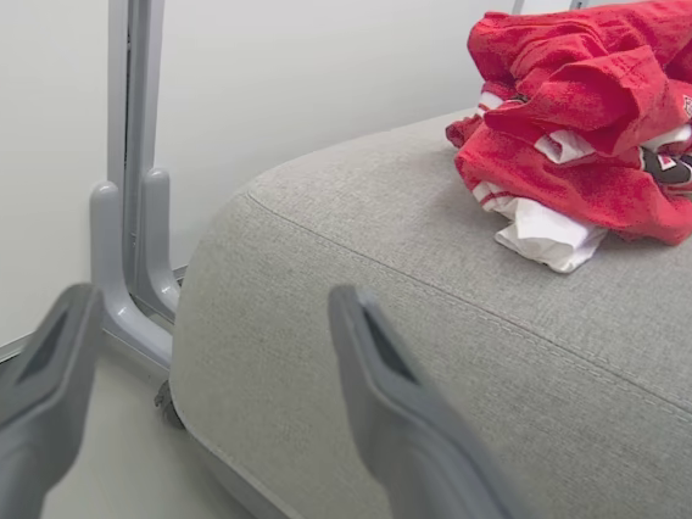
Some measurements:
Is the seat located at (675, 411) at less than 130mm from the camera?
no
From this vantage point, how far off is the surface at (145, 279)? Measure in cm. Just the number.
75.4
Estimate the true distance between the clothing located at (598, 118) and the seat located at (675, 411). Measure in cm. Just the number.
15.7
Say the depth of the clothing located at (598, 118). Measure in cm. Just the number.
35.6
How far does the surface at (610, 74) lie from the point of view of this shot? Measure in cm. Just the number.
34.4
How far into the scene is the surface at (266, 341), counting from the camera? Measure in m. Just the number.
0.429
